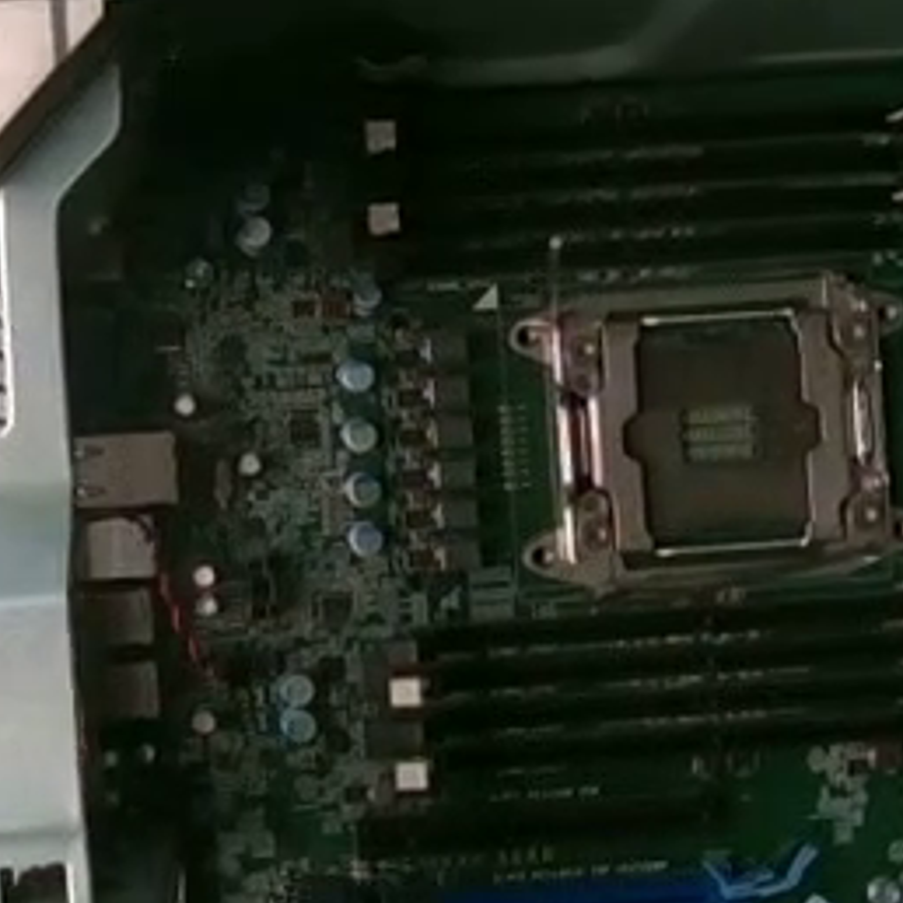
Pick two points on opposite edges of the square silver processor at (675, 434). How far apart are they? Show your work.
Physical size ≈ 8.4 cm
Opposite edges: (559, 444), (883, 417)
Size in the image = √((883 − 559)² + (444 − 417)²) = 325 px
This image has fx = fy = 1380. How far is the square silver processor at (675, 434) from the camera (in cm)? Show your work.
Distance = focal length × physical size ÷ size in the image = 1380 × 8.4 ÷ 325 = 35.7 cm
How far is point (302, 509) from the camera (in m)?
0.352
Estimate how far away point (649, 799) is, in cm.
35.0
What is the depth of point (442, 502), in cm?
34.6
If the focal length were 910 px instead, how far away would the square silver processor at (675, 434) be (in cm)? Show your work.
Distance = focal length × physical size ÷ size in the image = 910 × 8.4 ÷ 325 = 23.5 cm
